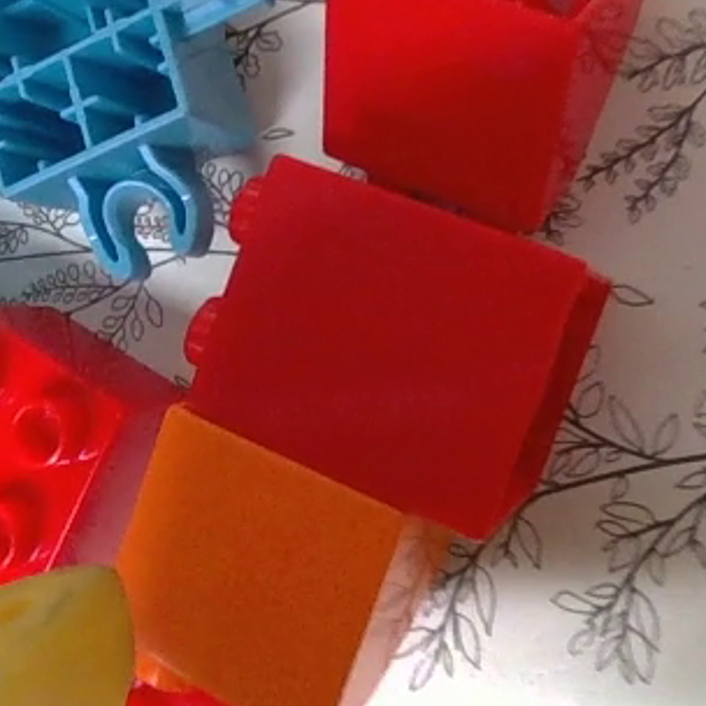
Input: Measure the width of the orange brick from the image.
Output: About 3.1cm.
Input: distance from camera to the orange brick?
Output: About 10.1cm.
